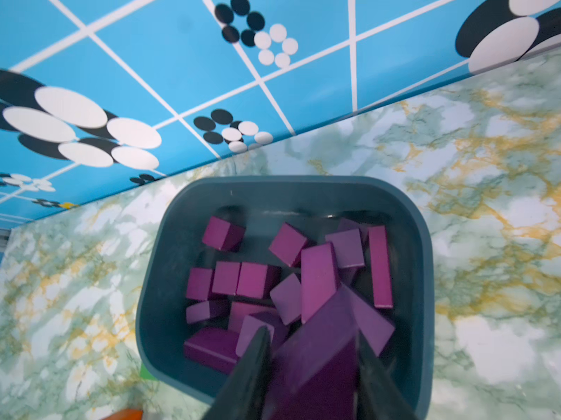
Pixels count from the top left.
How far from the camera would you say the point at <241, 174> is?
About 30.4 cm.
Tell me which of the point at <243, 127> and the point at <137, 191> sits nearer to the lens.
The point at <243, 127>.
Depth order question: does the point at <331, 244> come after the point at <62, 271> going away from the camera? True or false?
False.
